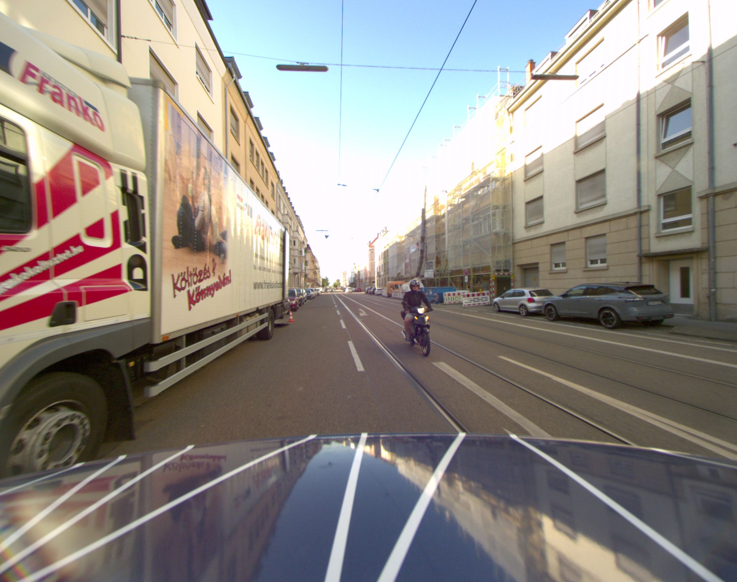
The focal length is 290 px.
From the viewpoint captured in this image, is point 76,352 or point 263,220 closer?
point 76,352

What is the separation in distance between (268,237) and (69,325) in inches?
264

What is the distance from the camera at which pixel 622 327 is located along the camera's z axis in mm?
11085

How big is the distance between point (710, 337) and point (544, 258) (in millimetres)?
10685

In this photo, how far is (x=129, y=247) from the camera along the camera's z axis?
2963mm

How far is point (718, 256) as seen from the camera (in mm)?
10322

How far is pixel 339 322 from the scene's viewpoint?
1388cm

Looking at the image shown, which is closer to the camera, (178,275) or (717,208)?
(178,275)

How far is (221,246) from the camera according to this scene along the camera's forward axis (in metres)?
5.01

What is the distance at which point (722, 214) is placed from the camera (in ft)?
33.5

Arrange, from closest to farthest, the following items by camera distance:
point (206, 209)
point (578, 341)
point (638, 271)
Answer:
point (206, 209) < point (578, 341) < point (638, 271)

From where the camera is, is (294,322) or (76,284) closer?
(76,284)

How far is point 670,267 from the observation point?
12.2m

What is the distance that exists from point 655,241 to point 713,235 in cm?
197

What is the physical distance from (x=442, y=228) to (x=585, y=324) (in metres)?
21.6

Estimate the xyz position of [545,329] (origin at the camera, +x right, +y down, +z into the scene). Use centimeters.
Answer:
(671, 147, 1111)

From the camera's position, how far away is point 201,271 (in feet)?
14.1

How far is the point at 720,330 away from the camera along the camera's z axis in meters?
9.50

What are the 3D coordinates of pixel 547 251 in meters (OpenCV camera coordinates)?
(11.22, -2.48, 18.28)

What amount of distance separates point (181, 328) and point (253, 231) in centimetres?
368

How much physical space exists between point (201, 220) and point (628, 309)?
1247cm

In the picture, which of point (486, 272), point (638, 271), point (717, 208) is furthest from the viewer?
point (486, 272)

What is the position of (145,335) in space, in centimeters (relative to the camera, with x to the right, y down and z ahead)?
(-235, 47, 301)
